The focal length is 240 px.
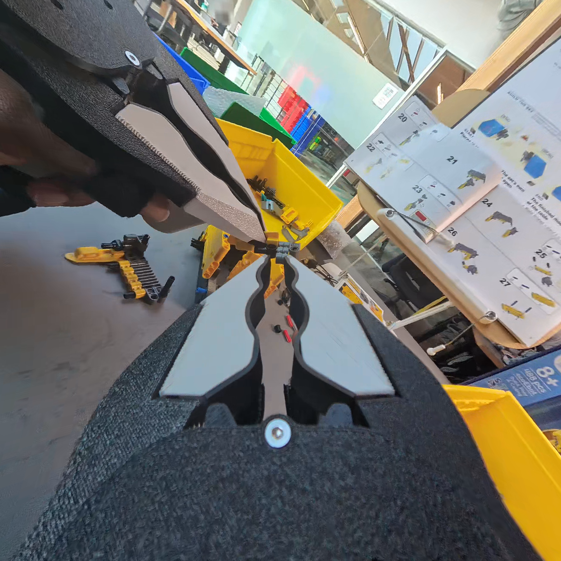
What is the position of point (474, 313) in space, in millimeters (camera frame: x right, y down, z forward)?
(267, 45, 323)

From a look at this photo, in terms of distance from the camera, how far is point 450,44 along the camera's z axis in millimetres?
2885

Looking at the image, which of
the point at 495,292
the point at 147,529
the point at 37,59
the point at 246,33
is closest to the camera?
the point at 147,529

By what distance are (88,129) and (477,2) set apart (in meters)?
4.695

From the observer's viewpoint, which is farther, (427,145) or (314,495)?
(427,145)

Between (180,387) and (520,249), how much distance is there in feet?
1.441

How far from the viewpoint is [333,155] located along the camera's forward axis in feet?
15.237

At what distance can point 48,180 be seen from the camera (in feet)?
0.424

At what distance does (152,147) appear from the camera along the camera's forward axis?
0.102 meters

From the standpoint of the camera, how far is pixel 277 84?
4.599 meters

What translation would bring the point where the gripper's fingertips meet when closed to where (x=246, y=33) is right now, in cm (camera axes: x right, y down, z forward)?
(-66.6, -478.1, 441.6)

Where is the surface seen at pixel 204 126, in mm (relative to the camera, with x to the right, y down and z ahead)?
(-44, -90, 138)

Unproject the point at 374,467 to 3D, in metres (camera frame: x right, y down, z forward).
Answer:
(0.019, 0.037, 0.046)

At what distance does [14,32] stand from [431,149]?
16.09 inches

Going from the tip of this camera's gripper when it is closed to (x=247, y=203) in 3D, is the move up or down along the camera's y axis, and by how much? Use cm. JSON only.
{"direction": "up", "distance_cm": 3.6}

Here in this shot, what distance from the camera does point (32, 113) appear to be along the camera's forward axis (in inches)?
3.78

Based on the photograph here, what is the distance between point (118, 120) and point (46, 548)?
12.3 centimetres

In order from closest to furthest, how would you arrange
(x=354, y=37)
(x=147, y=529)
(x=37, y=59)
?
(x=147, y=529)
(x=37, y=59)
(x=354, y=37)

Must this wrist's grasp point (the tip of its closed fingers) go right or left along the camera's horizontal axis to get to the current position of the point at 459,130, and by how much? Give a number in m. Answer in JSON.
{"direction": "right", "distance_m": 0.258}

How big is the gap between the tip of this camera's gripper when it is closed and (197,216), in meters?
0.055

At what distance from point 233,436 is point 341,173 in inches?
172.73

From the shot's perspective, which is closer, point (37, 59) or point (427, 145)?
point (37, 59)

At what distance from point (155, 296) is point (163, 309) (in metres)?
0.013

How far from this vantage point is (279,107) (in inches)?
183.25

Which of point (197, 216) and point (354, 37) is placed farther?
point (354, 37)

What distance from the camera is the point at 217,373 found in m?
0.068

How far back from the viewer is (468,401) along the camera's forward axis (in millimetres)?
313
